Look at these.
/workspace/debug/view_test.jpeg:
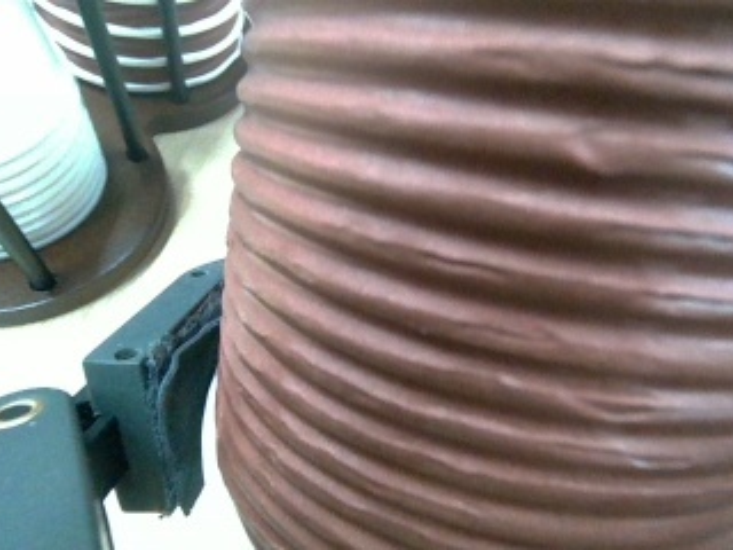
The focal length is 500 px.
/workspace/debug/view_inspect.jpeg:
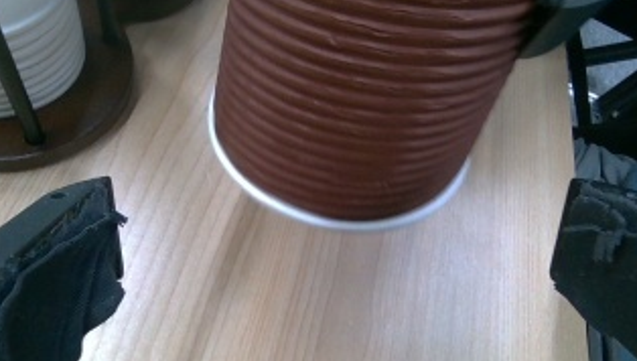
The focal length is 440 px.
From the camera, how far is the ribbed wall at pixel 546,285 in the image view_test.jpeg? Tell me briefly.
4.0 centimeters.

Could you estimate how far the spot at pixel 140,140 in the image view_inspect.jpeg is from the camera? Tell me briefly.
Somewhere near 20.6 centimeters.

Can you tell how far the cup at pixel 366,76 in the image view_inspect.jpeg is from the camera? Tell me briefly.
About 15.4 centimeters from the camera.

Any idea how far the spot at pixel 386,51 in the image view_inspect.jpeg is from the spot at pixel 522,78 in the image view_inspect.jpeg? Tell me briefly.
Best guess: 20.6 centimeters.

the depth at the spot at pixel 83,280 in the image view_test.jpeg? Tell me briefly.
18.8 centimeters.

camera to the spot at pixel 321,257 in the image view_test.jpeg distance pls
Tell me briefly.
Somewhere near 4.8 centimeters.

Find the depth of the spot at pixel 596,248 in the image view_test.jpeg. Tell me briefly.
About 3.8 centimeters from the camera.

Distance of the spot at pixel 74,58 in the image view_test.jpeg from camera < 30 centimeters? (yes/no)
yes

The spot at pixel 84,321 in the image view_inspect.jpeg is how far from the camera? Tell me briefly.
About 7.5 centimeters from the camera.

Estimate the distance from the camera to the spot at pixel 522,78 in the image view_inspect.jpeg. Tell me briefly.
It's roughly 31.3 centimeters from the lens.

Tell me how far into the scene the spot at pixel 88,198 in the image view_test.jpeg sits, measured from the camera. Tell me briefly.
Somewhere near 19.5 centimeters.

